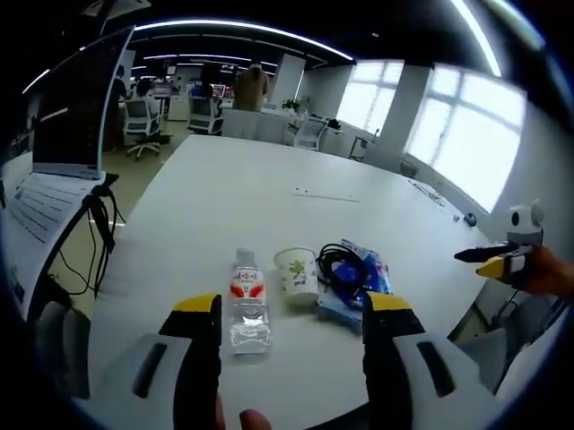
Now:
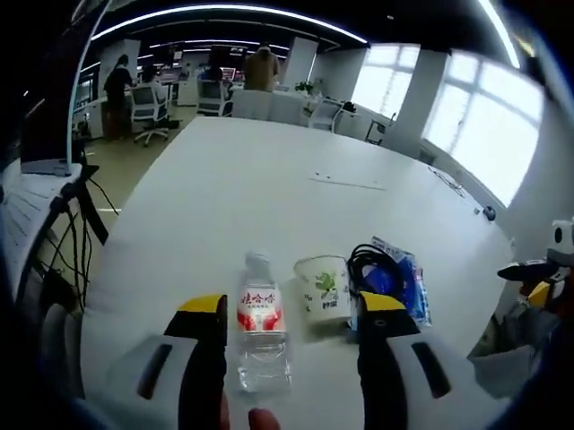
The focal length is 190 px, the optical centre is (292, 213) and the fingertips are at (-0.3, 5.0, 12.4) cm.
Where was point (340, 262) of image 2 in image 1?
[309, 254]
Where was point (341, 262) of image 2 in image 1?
[310, 254]
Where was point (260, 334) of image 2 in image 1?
[247, 303]
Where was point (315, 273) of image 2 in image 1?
[289, 261]
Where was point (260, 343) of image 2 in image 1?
[247, 313]
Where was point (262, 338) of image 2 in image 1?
[249, 308]
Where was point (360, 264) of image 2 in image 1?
[330, 260]
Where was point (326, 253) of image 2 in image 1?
[298, 246]
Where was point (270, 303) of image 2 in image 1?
[254, 279]
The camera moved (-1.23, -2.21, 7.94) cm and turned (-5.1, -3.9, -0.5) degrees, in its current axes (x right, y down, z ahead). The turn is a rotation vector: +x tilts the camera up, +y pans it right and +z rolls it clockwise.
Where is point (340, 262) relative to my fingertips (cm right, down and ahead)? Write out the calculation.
Same point in image 1: (309, 254)
Lens distortion: too large to triangulate
Depth ≈ 22.5 cm
Right of the camera ≈ 5.9 cm
Down from the camera ≈ 6.1 cm
From the fingertips = (right, down, depth) − fingertips = (5.9, 6.1, 22.5) − (-0.3, 5.0, 12.4) = (6.2, 1.1, 10.1) cm
Between the fingers? no
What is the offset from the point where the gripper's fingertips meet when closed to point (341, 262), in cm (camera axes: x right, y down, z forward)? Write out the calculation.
Same point in image 1: (310, 254)
Lens distortion: too large to triangulate
Depth ≈ 22.6 cm
Right of the camera ≈ 6.1 cm
Down from the camera ≈ 6.2 cm
From the fingertips = (right, down, depth) − fingertips = (6.1, 6.2, 22.6) − (-0.3, 5.0, 12.4) = (6.4, 1.2, 10.2) cm
Between the fingers? no
